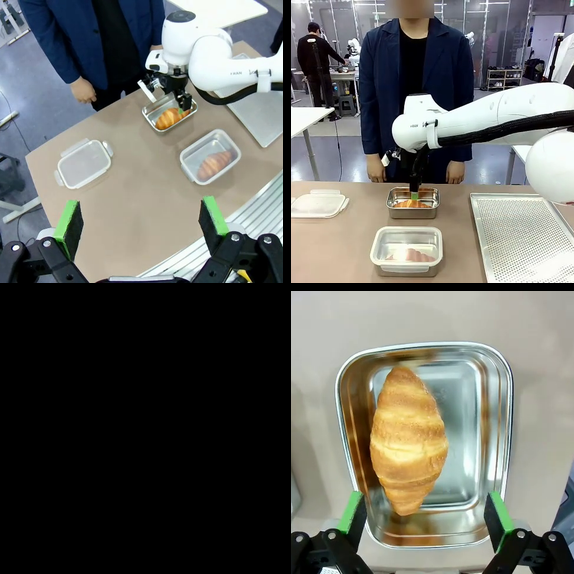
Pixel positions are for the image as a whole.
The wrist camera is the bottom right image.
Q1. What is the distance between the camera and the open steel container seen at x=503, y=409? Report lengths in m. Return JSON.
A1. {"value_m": 0.152}

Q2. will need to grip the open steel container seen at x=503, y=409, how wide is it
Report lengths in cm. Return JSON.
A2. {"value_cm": 12.8}

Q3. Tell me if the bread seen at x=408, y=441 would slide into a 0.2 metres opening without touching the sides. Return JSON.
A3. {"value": true}

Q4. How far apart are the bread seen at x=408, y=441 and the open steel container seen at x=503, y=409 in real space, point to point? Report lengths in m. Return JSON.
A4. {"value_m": 0.077}

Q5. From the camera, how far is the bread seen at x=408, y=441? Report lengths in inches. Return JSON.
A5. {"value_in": 6.4}

